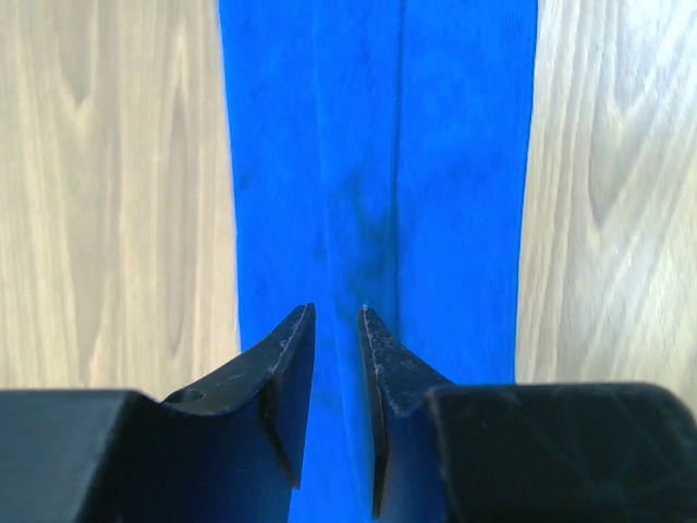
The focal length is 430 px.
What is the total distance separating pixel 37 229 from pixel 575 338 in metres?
0.321

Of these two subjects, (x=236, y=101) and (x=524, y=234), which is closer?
(x=524, y=234)

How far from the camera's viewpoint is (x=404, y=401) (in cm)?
6.9

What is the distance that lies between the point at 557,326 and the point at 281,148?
0.501 ft

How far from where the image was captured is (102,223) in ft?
0.842

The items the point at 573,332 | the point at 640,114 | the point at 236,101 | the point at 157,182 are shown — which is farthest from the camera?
the point at 157,182

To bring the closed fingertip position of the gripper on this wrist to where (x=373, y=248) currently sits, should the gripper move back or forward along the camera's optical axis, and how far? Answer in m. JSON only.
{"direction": "forward", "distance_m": 0.056}

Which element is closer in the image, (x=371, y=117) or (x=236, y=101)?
(x=371, y=117)

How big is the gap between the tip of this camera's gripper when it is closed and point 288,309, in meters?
0.082

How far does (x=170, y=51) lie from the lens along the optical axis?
0.221 meters

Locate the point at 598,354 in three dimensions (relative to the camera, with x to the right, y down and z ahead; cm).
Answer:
(10.8, 3.8, 18.4)

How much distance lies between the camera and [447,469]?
0.037 meters

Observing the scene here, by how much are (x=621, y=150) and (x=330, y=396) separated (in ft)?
0.577

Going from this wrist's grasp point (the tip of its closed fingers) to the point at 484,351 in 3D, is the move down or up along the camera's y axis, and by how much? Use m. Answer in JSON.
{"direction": "down", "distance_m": 0.023}

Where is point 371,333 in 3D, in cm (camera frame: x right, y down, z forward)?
(0.5, 1.8, 11.4)

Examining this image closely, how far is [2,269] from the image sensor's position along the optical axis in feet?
0.960

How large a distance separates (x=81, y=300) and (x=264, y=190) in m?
0.155

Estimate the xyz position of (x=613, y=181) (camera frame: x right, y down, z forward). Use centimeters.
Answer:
(10.6, -3.5, 17.0)

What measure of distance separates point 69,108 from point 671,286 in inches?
12.70

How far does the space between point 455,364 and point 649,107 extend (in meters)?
0.132

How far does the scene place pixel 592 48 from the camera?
0.538 feet

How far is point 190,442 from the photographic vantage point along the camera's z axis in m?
0.047

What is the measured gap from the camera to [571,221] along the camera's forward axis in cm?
17.8

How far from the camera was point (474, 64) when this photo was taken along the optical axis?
17.6 centimetres

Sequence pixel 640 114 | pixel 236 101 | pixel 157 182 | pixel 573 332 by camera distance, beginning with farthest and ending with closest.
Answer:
pixel 157 182, pixel 236 101, pixel 573 332, pixel 640 114

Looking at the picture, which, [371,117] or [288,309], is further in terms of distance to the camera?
[288,309]

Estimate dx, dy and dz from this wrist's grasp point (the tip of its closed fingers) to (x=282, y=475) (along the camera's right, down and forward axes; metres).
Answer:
(-0.011, 0.033, -0.049)
